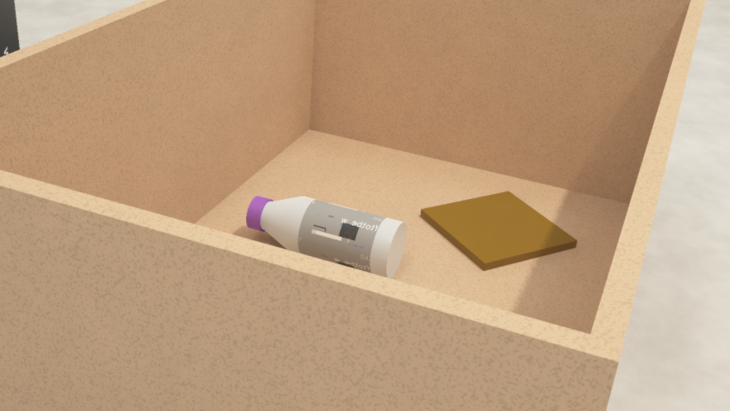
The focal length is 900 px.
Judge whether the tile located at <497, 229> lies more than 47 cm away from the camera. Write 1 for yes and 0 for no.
1

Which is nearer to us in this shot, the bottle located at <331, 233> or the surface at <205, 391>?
It looks like the surface at <205, 391> is nearer.

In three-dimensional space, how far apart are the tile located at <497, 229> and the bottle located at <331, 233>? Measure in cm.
Just about 17.6 cm.

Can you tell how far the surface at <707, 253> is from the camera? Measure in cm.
Roughly 85.6 cm from the viewpoint.

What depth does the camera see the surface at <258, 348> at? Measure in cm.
Close to 39.8 cm.

